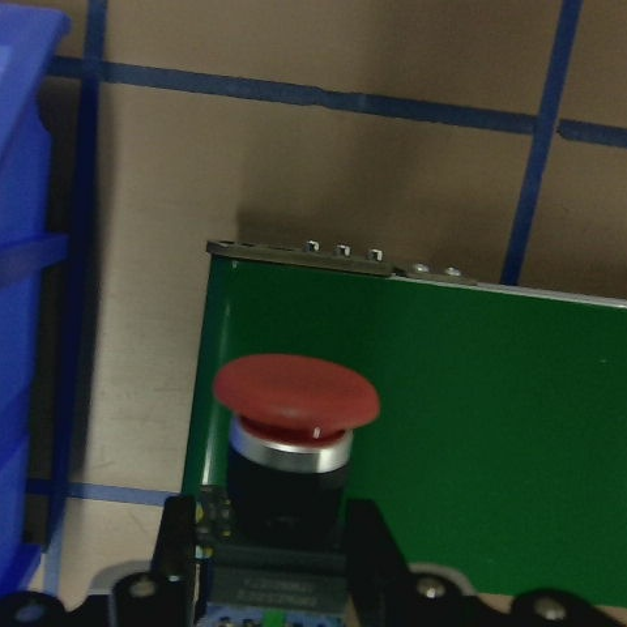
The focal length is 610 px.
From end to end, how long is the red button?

3.6 centimeters

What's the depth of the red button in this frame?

13.1 centimeters

